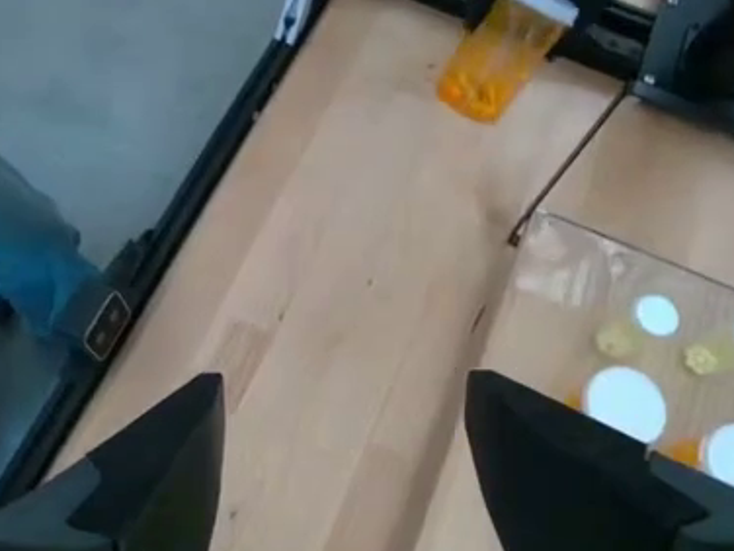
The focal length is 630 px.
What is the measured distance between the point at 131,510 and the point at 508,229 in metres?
0.505

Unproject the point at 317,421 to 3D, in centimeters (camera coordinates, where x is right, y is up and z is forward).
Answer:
(-3.7, -10.5, 45.1)

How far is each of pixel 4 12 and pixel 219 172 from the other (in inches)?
56.77

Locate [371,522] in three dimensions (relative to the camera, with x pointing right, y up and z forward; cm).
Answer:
(0.2, -16.8, 42.7)

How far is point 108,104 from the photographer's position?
148.2 centimetres

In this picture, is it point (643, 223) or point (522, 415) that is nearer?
point (522, 415)

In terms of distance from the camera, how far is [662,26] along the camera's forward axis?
0.626 meters

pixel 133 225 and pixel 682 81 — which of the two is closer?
pixel 682 81

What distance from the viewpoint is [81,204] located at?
136.5cm

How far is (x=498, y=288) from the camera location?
0.516 metres

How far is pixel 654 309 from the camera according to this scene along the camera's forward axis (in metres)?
0.401

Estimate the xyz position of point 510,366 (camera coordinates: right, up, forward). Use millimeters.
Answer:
(96, -62, 443)

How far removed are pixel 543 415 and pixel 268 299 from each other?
40.8cm

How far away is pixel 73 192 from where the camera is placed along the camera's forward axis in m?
1.373

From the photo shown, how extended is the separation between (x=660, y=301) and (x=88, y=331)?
0.360 metres

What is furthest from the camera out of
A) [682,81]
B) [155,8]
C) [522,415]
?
[155,8]

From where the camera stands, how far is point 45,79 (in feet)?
4.890

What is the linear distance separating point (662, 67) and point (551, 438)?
61.2 centimetres

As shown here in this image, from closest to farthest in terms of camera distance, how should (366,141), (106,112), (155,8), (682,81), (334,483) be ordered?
1. (334,483)
2. (366,141)
3. (682,81)
4. (106,112)
5. (155,8)

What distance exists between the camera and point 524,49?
1.049 feet

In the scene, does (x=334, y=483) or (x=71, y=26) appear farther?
(x=71, y=26)

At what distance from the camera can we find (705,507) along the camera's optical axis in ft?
0.213

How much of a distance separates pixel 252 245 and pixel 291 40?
0.699 ft
